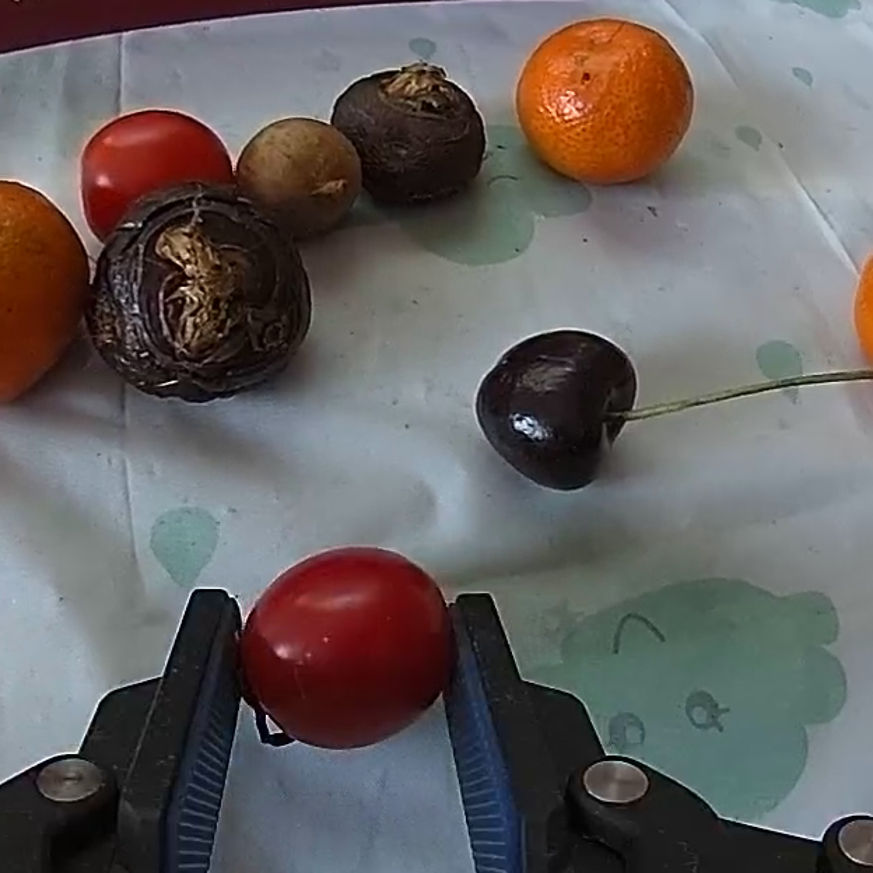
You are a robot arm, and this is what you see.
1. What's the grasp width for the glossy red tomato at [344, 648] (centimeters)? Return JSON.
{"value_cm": 2.8}
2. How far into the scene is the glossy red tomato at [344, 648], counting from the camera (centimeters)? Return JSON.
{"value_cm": 10.5}
